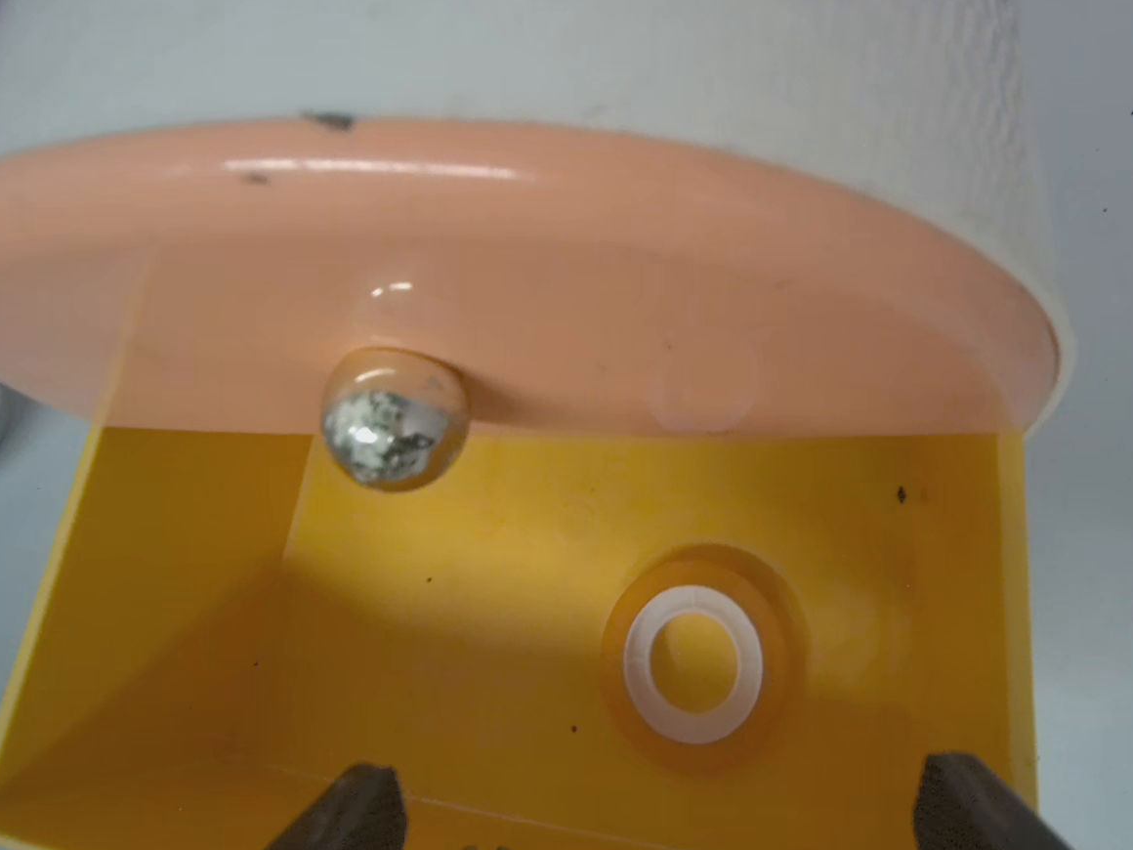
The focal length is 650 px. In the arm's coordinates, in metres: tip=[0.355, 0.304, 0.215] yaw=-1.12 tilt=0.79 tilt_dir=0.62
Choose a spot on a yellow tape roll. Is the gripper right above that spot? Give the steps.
Yellow tape roll: pixel (692, 603)
Going straight down, the gripper lands at: (686, 705)
Error right in the image ≈ 0.003 m
Error up in the image ≈ 0.026 m
Image right, in the arm's axes = (cos(yaw), sin(yaw)) = (cos(-1.12), sin(-1.12)) = (0.436, -0.900)
Image up, in the arm's axes = (-sin(yaw), cos(yaw)) = (0.900, 0.436)
Move = error right × image right + error up × image up = 0.003 × (0.436, -0.900) + 0.026 × (0.900, 0.436) = (0.025, 0.009) m
Goal = tip + move = (0.355, 0.304) + (0.025, 0.009) = (0.380, 0.313) m
Length of the move = √(0.025² + 0.009²) = 0.027 m
Lined up (within 0.02 m)? 0.027 ≥ 0.02, so no
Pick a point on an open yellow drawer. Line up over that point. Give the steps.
Open yellow drawer: pixel (160, 608)
Going straight down, the gripper lands at: (686, 705)
Error right in the image ≈ -0.146 m
Error up in the image ≈ 0.024 m
Image right, in the arm's axes = (cos(yaw), sin(yaw)) = (cos(-1.12), sin(-1.12)) = (0.436, -0.900)
Image up, in the arm's axes = (-sin(yaw), cos(yaw)) = (0.900, 0.436)
Move = error right × image right + error up × image up = -0.146 × (0.436, -0.900) + 0.024 × (0.900, 0.436) = (-0.042, 0.142) m
Goal = tip + move = (0.355, 0.304) + (-0.042, 0.142) = (0.313, 0.446) m
Length of the move = √((-0.042)² + 0.142²) = 0.148 m
Lined up before the move (within 0.02 m)? 0.148 ≥ 0.02, so no
